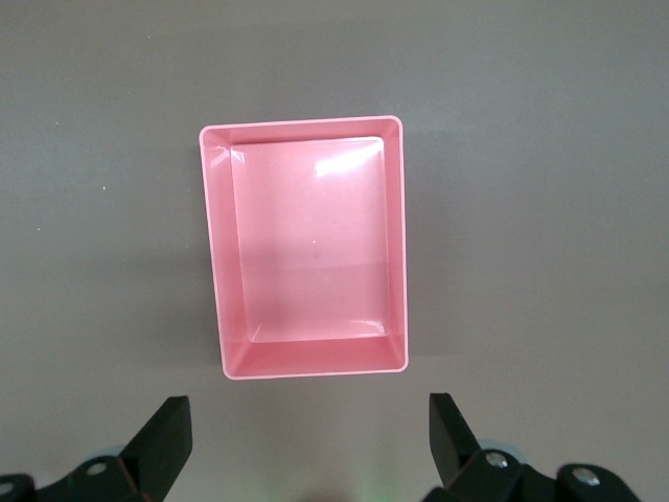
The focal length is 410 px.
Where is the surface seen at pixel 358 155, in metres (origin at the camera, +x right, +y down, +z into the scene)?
(0.030, -0.138, 0.574)

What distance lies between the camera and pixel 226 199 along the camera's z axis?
0.553m

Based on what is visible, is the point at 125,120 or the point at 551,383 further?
the point at 551,383

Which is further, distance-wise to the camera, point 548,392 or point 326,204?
point 548,392

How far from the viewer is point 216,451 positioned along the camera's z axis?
2.143 feet

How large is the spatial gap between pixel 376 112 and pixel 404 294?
0.840 ft

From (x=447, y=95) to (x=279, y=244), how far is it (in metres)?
0.318

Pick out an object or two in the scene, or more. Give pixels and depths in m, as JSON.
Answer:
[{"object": "brown table", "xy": [544, 209], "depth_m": 0.584}]

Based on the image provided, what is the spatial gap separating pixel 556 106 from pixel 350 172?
0.989 ft

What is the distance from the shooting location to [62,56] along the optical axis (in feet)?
1.832

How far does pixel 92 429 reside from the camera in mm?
649

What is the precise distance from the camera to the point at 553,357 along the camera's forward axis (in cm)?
62.1

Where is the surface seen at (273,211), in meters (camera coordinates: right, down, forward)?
(-0.092, -0.060, 0.590)

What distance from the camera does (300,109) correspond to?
56.6 centimetres

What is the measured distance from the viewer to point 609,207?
582 mm

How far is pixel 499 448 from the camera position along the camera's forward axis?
2.122 ft

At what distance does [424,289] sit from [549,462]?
1.180 feet

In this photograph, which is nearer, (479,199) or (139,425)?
(479,199)
